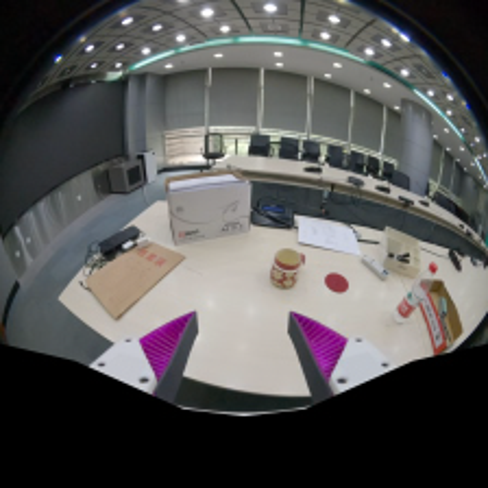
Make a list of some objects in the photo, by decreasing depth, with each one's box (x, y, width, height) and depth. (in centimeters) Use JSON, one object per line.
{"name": "black office chair", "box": [203, 133, 24, 33], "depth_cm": 452.2}
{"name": "black office chair", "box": [366, 155, 13, 21], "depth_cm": 439.5}
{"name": "black office chair", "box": [381, 161, 13, 20], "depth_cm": 439.2}
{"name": "black office chair", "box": [349, 150, 17, 24], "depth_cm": 437.0}
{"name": "black office chair", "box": [301, 139, 19, 24], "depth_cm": 428.5}
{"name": "black office chair", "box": [248, 135, 24, 22], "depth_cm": 424.2}
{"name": "black office chair", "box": [279, 137, 19, 22], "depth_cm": 411.7}
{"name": "black office chair", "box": [327, 146, 17, 24], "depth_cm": 409.2}
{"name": "white paper sheet", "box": [298, 216, 64, 39], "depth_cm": 82.0}
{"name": "white paper sheet", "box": [170, 174, 72, 18], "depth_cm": 77.0}
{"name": "white cardboard box", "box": [168, 174, 83, 70], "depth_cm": 66.3}
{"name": "white power strip", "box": [362, 255, 28, 26], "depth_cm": 63.6}
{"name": "red round coaster", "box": [325, 272, 24, 22], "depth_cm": 58.0}
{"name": "brown paper envelope", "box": [87, 244, 98, 74], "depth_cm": 52.4}
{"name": "patterned mug", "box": [270, 248, 35, 42], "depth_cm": 51.3}

